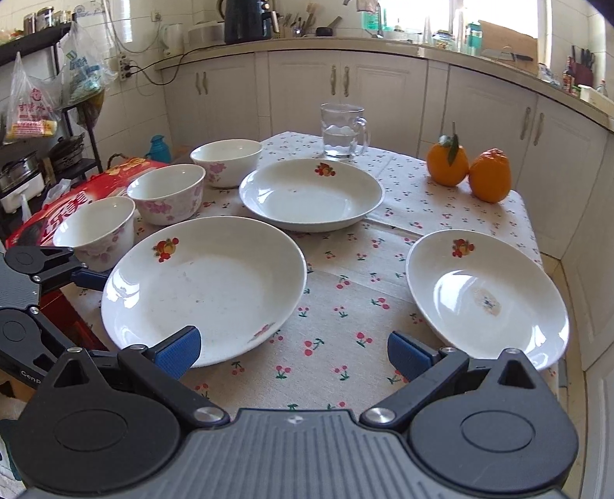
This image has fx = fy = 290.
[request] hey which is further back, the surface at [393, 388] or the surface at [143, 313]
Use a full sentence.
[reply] Of the surface at [393, 388] and the surface at [143, 313], the camera is farther from the surface at [143, 313].
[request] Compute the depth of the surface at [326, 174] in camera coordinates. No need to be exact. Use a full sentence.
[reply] Looking through the camera, the surface at [326, 174] is about 17 in away.
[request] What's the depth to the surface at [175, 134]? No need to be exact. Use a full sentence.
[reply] The distance between the lens and the surface at [175, 134] is 69 in.
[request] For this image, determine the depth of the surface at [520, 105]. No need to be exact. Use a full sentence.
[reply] In camera coordinates, the surface at [520, 105] has a depth of 31 in.
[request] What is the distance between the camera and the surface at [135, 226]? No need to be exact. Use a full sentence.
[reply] The estimated depth of the surface at [135, 226] from the camera is 14 in.
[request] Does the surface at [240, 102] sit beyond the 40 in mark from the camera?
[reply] Yes
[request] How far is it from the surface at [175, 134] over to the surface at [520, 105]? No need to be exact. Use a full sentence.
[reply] The segment joining the surface at [175, 134] and the surface at [520, 105] has a length of 78 in.
